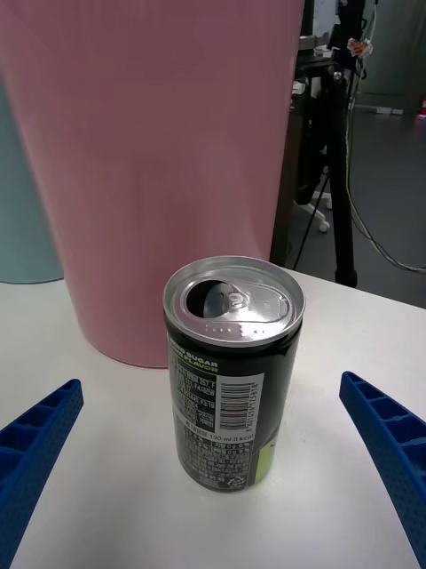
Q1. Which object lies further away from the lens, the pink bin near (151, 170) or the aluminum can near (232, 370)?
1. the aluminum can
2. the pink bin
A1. 2

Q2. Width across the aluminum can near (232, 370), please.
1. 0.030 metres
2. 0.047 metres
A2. 2

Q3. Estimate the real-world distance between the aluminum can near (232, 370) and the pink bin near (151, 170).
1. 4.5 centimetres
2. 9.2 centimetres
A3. 2

